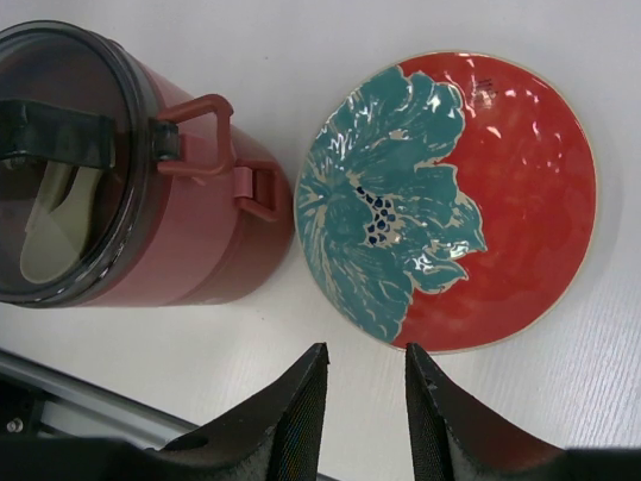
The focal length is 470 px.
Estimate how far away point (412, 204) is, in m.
0.348
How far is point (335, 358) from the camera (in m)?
0.369
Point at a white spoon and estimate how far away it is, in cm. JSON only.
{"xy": [56, 239], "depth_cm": 23.3}
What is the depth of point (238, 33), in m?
0.406
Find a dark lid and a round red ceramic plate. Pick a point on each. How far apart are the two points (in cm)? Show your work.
Dark lid: pixel (69, 132), depth ≈ 20.0 cm
Round red ceramic plate: pixel (447, 188), depth ≈ 34.2 cm
Difference in the image plane ≈ 18.6 cm
Depth difference = 34.2 − 20.0 = 14.2 cm
Straight-line distance = √(difference in the image plane² + depth difference²) = √(18.6² + 14.2²) = 23.4 cm
